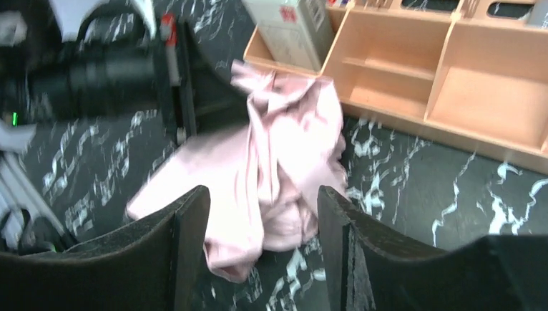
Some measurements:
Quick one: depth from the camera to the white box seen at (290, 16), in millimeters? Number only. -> 239
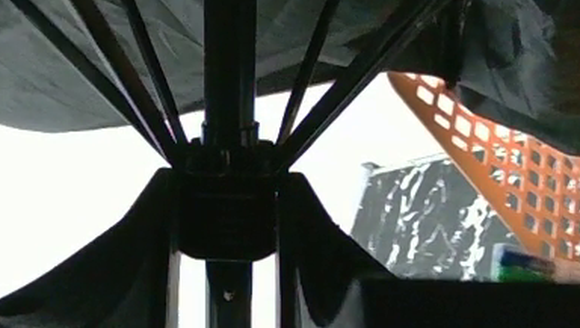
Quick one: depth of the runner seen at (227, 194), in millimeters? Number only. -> 131
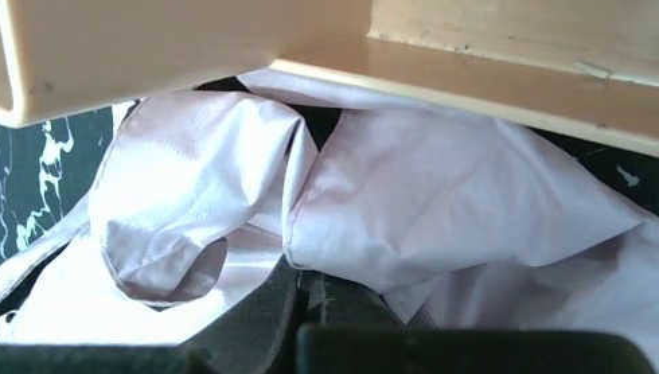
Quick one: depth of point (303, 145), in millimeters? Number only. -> 125
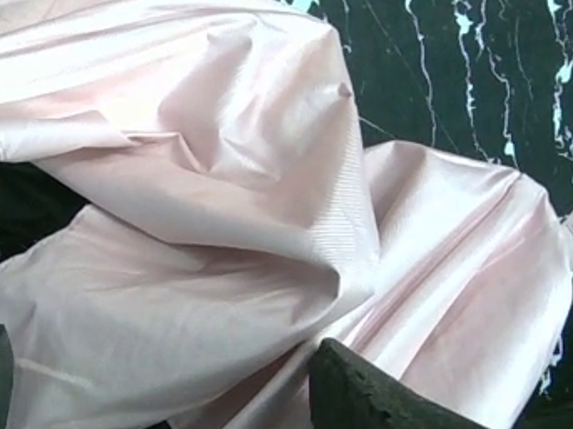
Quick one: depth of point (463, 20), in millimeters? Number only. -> 359
